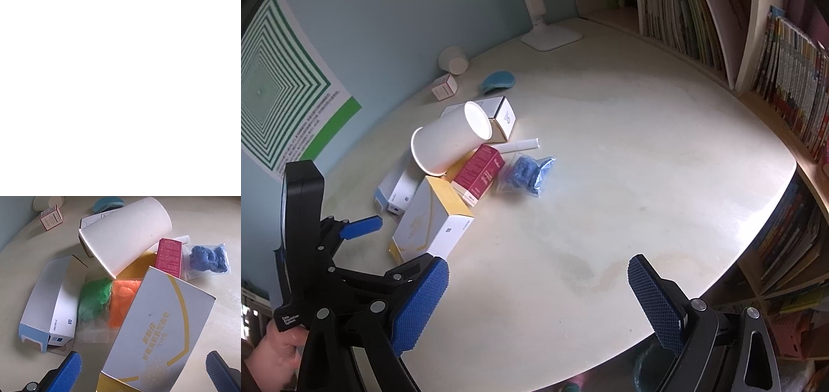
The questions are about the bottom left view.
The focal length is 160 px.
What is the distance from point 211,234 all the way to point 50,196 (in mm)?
459

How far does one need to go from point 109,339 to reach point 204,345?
0.12 m

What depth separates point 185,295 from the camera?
0.11 m

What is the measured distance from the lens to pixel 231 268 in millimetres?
199

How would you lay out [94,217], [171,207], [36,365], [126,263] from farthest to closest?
[171,207] > [94,217] > [36,365] > [126,263]

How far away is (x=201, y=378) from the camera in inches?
5.54

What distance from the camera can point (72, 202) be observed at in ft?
1.35

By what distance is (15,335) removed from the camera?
0.23m

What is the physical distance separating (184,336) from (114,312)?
0.287 feet

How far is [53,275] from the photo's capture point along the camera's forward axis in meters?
0.19

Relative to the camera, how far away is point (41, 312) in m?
0.17

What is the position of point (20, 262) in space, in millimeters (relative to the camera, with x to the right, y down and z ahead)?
(-248, -83, 323)

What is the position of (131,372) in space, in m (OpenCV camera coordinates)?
(0.007, 0.062, 0.112)

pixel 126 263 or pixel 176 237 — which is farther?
pixel 176 237

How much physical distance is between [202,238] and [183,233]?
0.04 meters

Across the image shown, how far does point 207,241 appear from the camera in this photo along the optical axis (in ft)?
0.76

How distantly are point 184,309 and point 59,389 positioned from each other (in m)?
0.10

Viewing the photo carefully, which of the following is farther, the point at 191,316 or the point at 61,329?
the point at 61,329

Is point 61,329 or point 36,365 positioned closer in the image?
point 61,329

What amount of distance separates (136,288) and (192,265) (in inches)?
3.39

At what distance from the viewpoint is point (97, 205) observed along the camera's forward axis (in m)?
0.33

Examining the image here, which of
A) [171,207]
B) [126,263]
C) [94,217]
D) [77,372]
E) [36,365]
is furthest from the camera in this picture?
[171,207]

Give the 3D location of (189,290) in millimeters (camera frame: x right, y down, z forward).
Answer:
(54, -4, 114)
